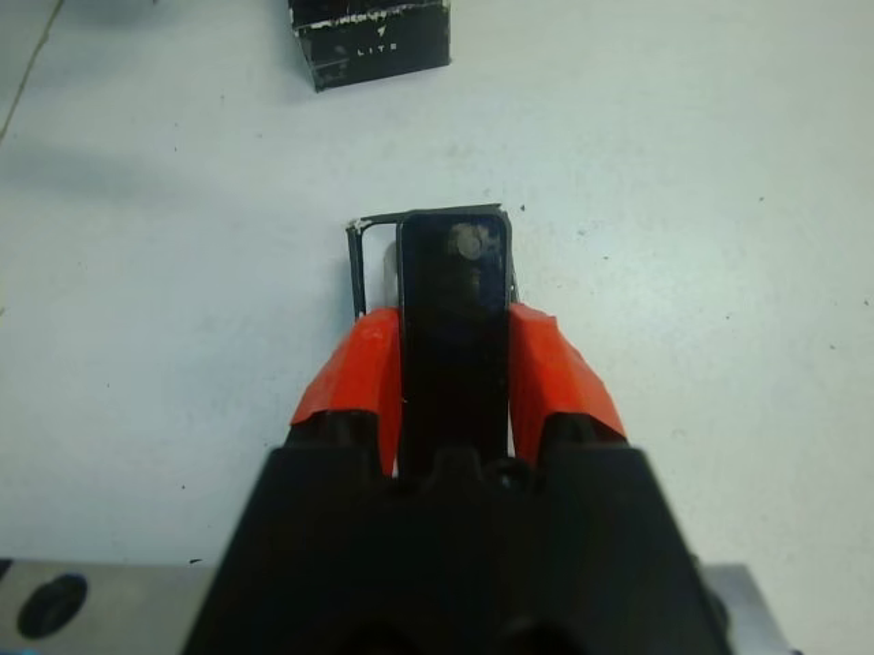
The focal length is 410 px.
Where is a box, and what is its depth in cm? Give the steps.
Pixel: (357, 41)
Opposite edges: (301, 45), (448, 45)
Apparent span = 448 - 301 = 147 px
Actual span ≈ 5.3 cm
Depth = focal length · actual span / apparent span = 410 · 5.3 / 147 = 14.8 cm
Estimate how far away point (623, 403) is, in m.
0.138
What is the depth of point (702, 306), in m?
0.143
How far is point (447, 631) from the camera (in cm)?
4.1
